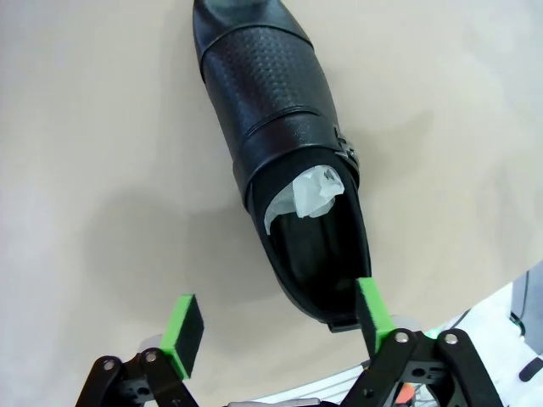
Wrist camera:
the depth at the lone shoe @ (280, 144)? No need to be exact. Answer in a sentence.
The camera sees the lone shoe @ (280, 144) at a depth of 16 cm.

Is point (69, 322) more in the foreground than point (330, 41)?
Nope

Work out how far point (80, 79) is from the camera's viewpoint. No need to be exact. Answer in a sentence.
Point (80, 79) is at a depth of 22 cm.

